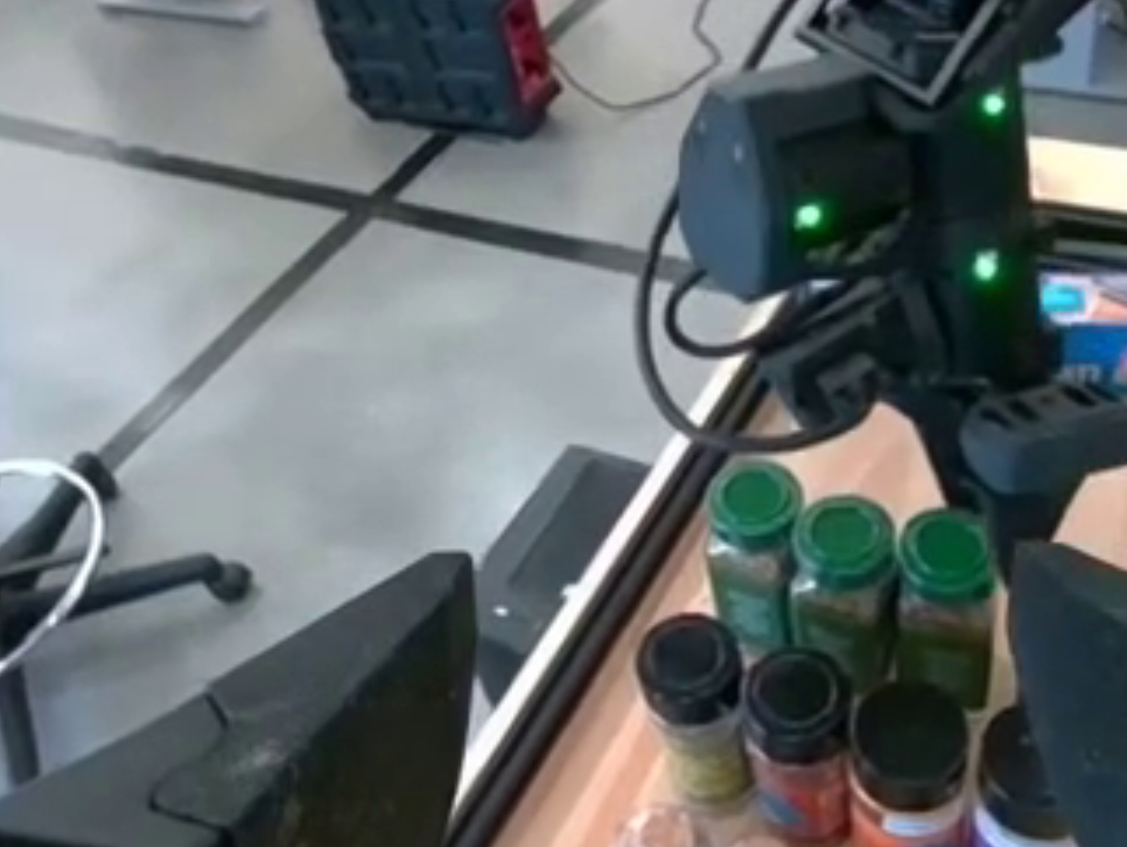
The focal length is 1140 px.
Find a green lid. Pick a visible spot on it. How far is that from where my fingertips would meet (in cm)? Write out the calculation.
Where the fingertips would meet: at (735, 596), depth ≈ 11.0 cm
Green lid: at (757, 491), depth ≈ 51.9 cm
Ahead = object depth - fingertip depth = 51.9 - 11.0 = 40.9 cm
Right of the fingertips ≈ 4.8 cm
Down from the fingertips ≈ 2.4 cm
Distance = √(ahead² + right² + down²) = √(40.9² + 4.8² + 2.4²) = 41.3 cm
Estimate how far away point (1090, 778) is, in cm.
9.0
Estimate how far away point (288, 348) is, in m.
2.221
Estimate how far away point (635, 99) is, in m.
2.701
